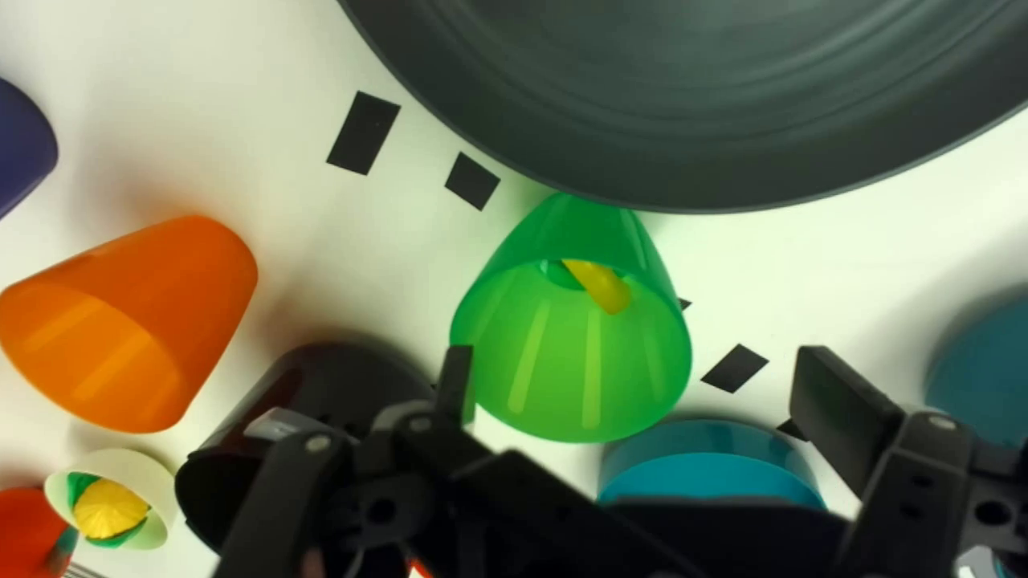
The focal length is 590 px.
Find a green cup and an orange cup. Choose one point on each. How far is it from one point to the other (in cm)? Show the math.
Green cup: at (561, 360), depth ≈ 24.0 cm
Orange cup: at (180, 297), depth ≈ 23.6 cm
Offset in the image plane ≈ 15.5 cm
Depth offset = 24.0 − 23.6 = 0.4 cm
Total distance = √(offset in the image plane² + depth offset²) = √(15.5² + 0.4²) = 15.5 cm
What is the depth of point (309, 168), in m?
0.258
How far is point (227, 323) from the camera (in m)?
0.263
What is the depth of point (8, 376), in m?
0.379
